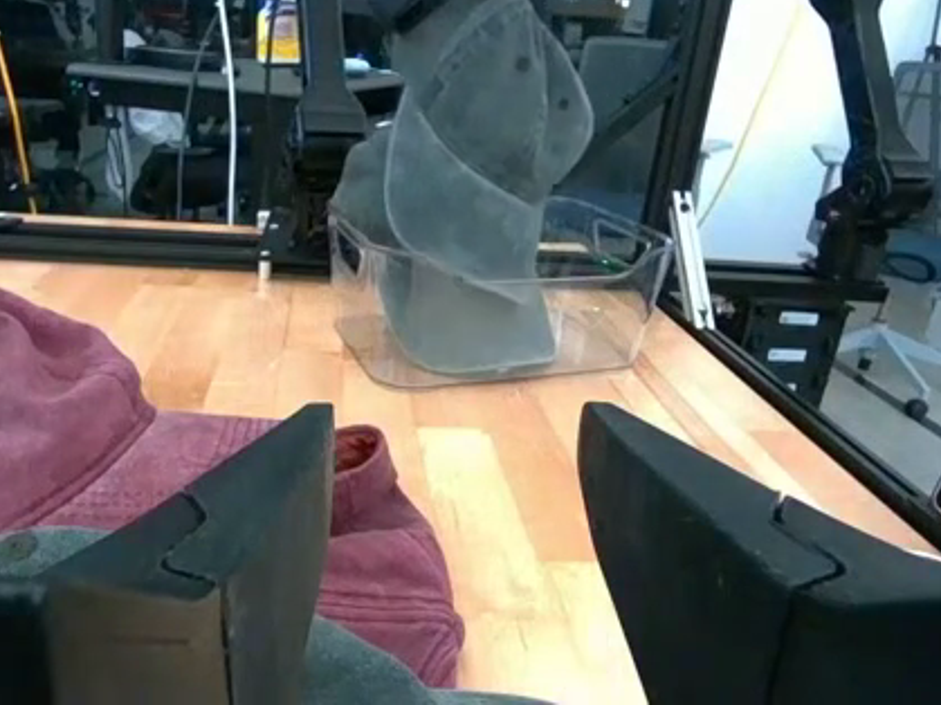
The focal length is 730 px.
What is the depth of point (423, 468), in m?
0.435
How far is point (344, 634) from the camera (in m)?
0.197
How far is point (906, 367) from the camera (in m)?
2.829
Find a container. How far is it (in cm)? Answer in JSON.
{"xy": [439, 331], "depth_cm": 53.0}
